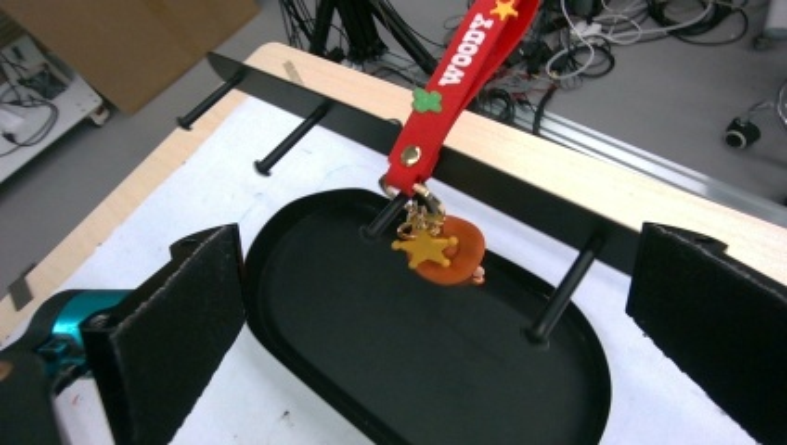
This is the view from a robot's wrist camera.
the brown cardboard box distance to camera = 152.6 cm
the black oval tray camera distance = 30.5 cm
